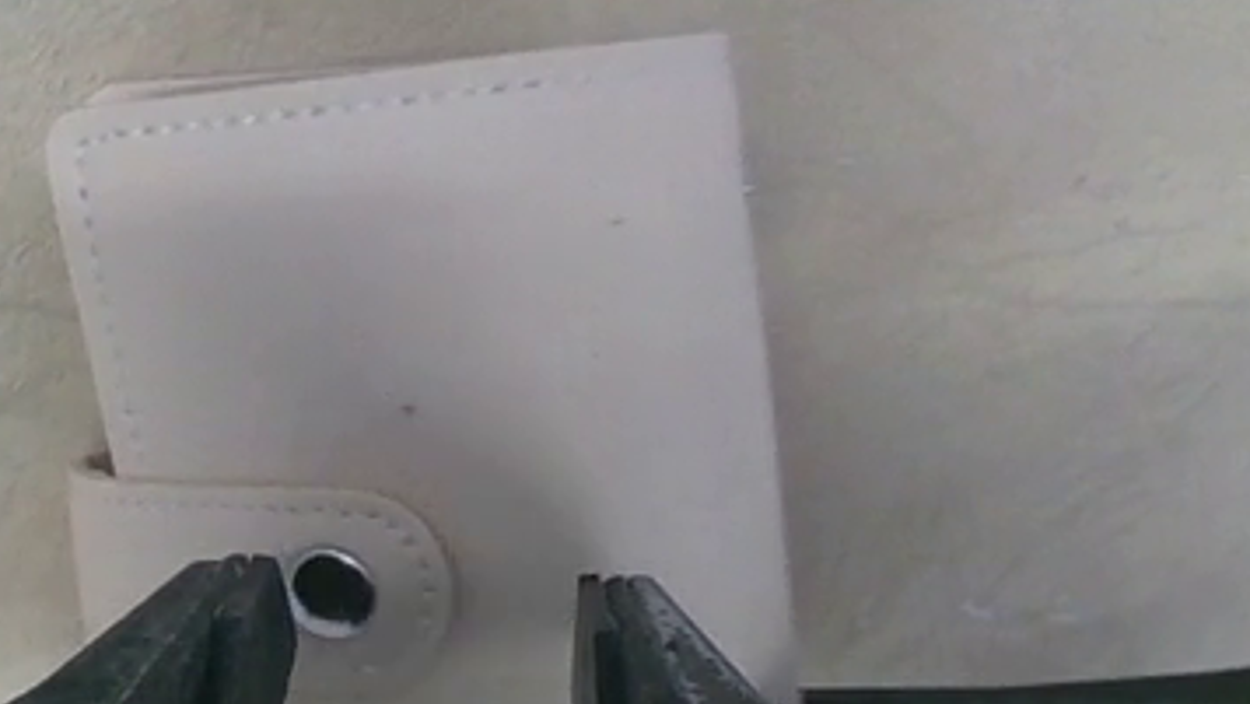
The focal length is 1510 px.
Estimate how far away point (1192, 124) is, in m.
0.253
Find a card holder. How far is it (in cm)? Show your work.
Pixel: (432, 306)
Edge pixels: (76, 566), (781, 506)
Size in the image = sqrt((781 - 76)**2 + (566 - 506)**2) = 708 px
Actual size ~ 7.6 cm
Depth = focal length * actual size / size in the image = 1510 * 7.6 / 708 = 16.2 cm
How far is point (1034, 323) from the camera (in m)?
0.241
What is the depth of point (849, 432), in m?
0.228
